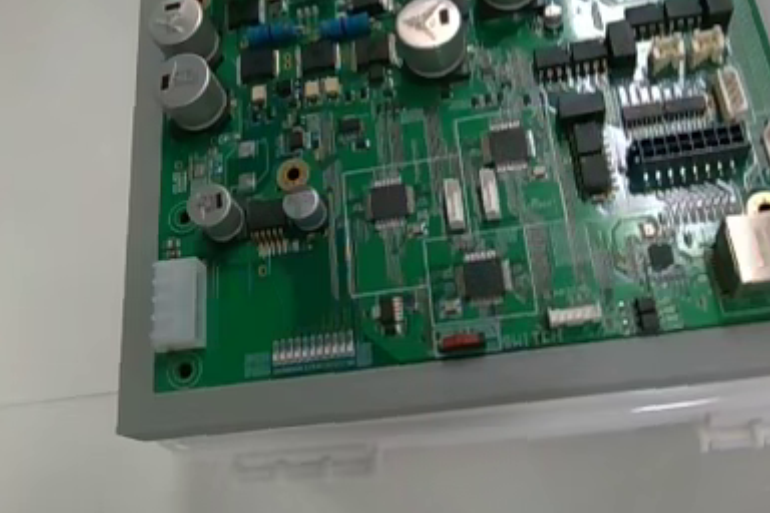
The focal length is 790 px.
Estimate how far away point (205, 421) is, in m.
0.203
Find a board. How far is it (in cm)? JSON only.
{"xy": [386, 267], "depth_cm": 20.6}
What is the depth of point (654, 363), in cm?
18.3
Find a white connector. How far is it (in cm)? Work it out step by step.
Position in the image: (181, 289)
Opposite edges: (178, 259), (178, 349)
Size in pixels = 349 - 259 = 90 px
Physical size: about 2.4 cm
Distance from the camera = focal length * physical size / size in pixels = 790 * 2.4 / 90 = 21.1 cm
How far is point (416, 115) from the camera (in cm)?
22.1
